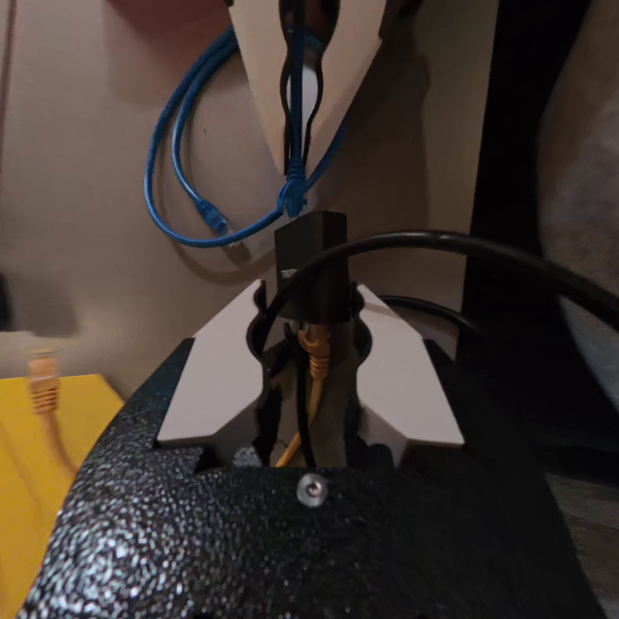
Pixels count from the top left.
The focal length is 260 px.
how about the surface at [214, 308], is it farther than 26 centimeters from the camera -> no
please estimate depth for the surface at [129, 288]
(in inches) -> approx. 9.5 inches
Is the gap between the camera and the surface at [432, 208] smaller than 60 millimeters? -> no
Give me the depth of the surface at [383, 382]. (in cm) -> approx. 7.6 centimeters
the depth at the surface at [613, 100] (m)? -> approx. 0.132 meters
